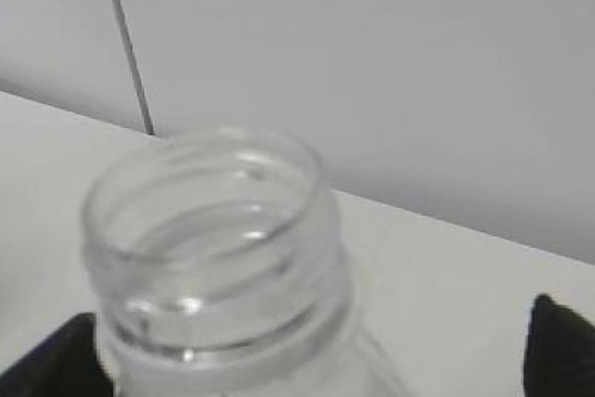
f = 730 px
how far till the fingertips are even with the bottle @ <234, 310>
Roughly is fine. Use a full sentence.
Answer: In the gripper's forward direction, the gap from the tips to the bottle @ <234, 310> measures 18 cm.
I need to line up with the bottle @ <234, 310>. How far sideways? Roughly is fine. Use a full sentence.
Answer: Measured left/right from the fingertips, the bottle @ <234, 310> sits 3 cm left.
